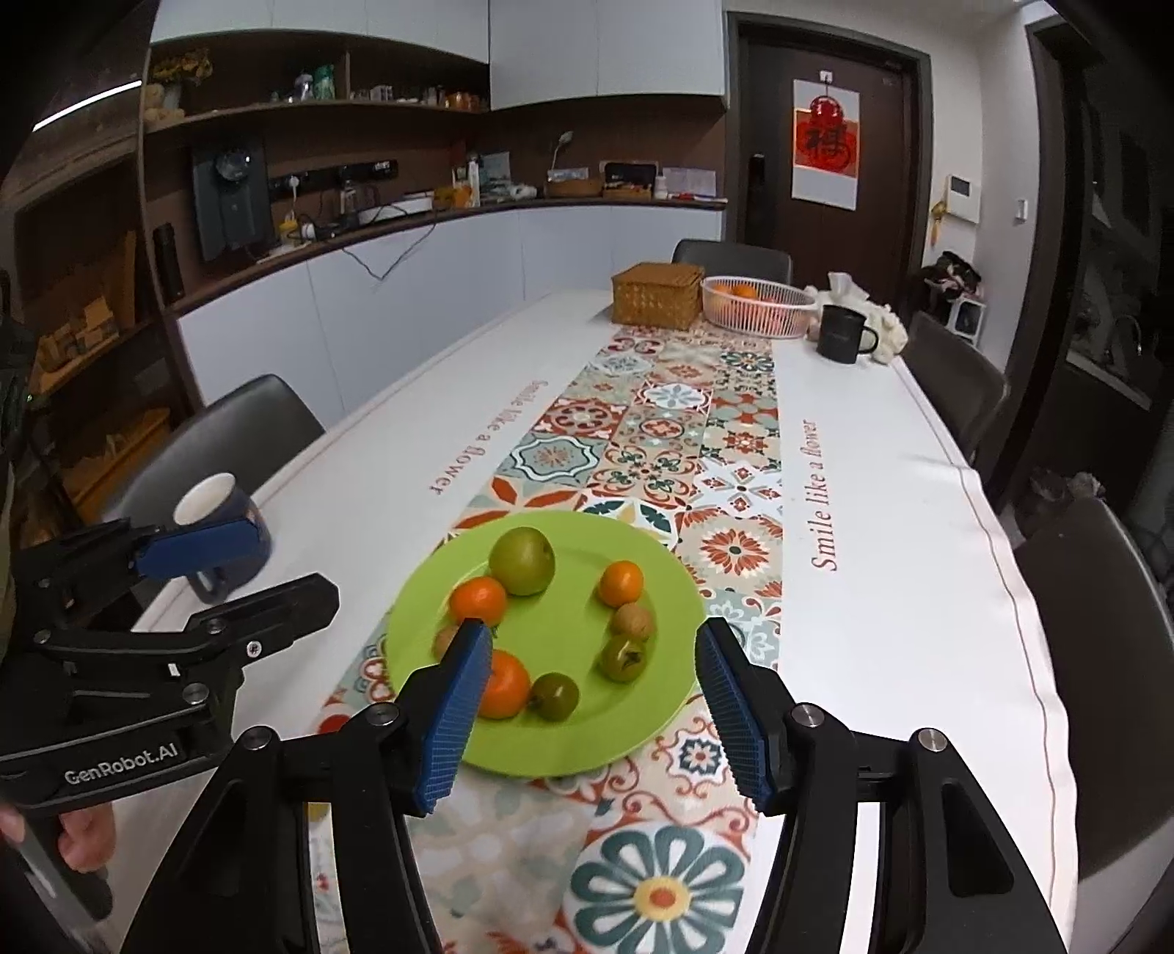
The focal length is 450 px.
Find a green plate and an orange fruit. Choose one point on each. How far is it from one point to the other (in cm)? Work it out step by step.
Green plate: pixel (556, 630), depth ~ 30.5 cm
Orange fruit: pixel (478, 597), depth ~ 28.4 cm
Gap in the image plane ~ 5.6 cm
Depth gap = 30.5 - 28.4 = 2.1 cm
Straight-line distance = sqrt(gap in the image plane**2 + depth gap**2) = sqrt(5.6**2 + 2.1**2) = 6.0 cm
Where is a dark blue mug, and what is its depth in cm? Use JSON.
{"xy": [210, 588], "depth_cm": 29.6}
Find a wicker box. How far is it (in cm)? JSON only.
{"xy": [654, 293], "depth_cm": 78.8}
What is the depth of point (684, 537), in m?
0.381
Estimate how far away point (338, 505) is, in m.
0.429
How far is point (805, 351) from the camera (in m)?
0.755
